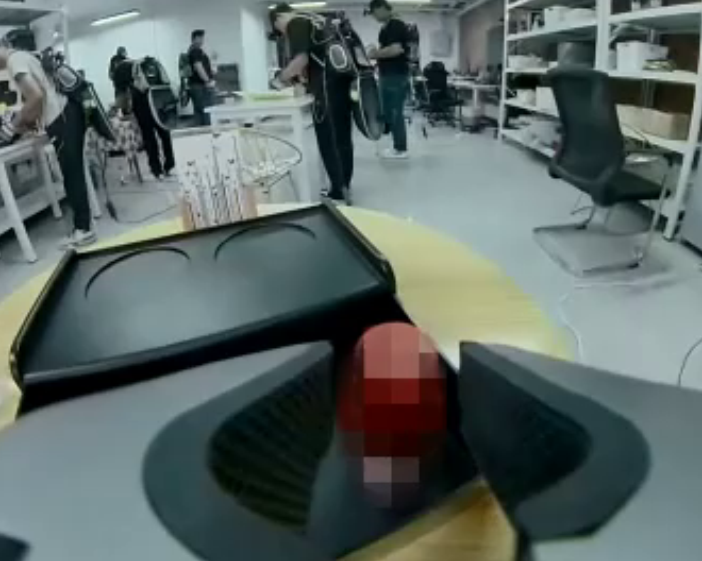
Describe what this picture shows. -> A gripper's two grey and black jaws are around a red rounded object next to a black tray on a round yellowish table, with several people, work tables, shelves and an office chair in the room behind.
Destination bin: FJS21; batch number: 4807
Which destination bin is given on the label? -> FJS21
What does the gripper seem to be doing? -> Gripping a red rounded object
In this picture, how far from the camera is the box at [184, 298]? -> The depth is 22 cm.
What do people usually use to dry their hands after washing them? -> A towel
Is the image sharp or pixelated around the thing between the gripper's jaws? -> Pixelated
